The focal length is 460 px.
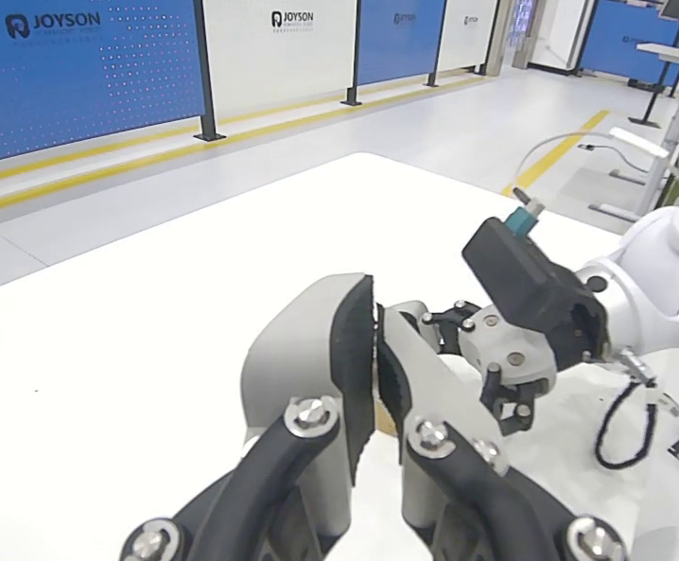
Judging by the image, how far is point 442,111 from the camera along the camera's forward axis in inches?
146.19

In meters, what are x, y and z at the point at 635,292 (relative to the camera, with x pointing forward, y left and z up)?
(0.287, -0.203, -0.007)

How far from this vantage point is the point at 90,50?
212.5 cm

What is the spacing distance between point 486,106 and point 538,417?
413.7 cm

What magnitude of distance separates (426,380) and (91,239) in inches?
74.29

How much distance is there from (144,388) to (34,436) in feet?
0.260

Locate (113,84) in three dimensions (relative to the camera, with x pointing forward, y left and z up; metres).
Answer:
(2.262, 1.050, 0.912)

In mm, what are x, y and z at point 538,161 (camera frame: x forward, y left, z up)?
(2990, -1344, 812)

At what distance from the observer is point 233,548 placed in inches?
2.79

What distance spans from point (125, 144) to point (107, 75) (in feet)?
1.186

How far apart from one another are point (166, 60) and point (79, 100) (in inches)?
19.67

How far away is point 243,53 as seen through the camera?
2812mm

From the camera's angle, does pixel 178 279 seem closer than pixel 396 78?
Yes

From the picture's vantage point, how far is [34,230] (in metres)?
1.752

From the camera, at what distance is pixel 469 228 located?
2.154 feet

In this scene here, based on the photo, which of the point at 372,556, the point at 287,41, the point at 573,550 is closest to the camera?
the point at 573,550

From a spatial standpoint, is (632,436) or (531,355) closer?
(531,355)

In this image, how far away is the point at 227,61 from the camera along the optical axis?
2747mm

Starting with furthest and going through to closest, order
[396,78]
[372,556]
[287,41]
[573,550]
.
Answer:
[396,78] → [287,41] → [372,556] → [573,550]

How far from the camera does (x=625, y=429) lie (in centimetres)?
35.3

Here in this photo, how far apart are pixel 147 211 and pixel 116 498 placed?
71.21 inches

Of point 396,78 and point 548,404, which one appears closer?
point 548,404

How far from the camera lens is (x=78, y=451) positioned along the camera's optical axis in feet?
1.062
